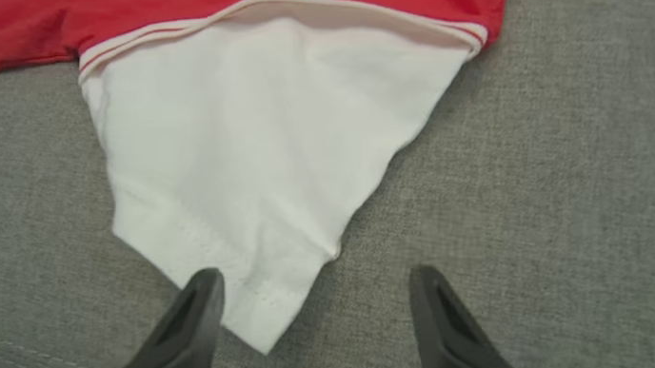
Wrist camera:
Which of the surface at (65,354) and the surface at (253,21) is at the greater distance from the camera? The surface at (253,21)
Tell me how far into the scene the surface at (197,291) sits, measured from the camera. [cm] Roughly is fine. Approx. 9 centimetres
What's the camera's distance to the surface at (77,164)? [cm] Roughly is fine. Approx. 18 centimetres
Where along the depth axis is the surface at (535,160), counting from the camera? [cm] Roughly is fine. Approx. 14 centimetres
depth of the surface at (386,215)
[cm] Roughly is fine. Approx. 14 centimetres
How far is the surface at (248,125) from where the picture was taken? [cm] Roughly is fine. Approx. 16 centimetres
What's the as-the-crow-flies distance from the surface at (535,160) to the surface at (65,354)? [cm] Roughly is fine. Approx. 16 centimetres
